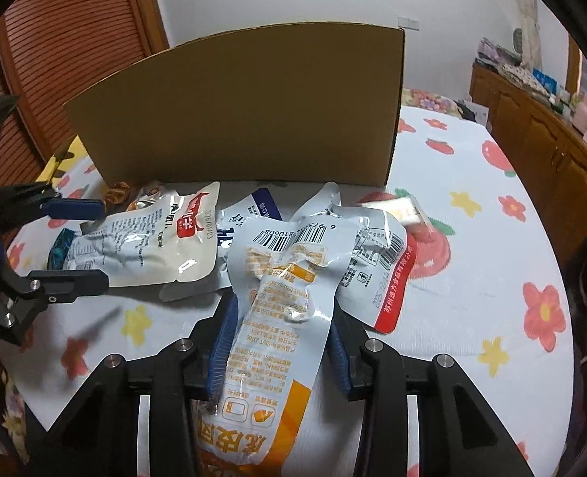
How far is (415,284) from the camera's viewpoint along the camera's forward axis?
13.0 cm

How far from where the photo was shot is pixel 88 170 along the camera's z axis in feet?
0.909

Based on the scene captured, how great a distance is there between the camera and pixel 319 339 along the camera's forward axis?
0.267 feet

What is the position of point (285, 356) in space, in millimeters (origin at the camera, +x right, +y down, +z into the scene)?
(-2, 41, 78)

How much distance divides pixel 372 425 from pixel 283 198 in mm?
162

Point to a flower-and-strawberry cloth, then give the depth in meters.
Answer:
(483, 284), 0.122 meters

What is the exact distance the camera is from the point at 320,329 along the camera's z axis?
0.271ft

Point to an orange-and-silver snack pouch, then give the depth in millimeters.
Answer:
(280, 332), 82 millimeters

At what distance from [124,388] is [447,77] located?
233.2cm

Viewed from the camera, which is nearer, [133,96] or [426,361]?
[426,361]

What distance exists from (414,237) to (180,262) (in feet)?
0.476

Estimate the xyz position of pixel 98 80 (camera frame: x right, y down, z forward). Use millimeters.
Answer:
(-736, -615, 561)

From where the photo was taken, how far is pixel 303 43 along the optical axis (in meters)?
0.106

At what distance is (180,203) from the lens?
144mm

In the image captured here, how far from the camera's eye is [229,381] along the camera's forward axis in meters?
0.069

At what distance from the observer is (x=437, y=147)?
0.224 m

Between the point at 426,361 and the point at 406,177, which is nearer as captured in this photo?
the point at 426,361

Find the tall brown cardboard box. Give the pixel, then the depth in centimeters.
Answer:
(252,109), 14.5 centimeters

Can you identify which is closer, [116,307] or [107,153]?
[116,307]

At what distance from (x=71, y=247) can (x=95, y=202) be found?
53 mm
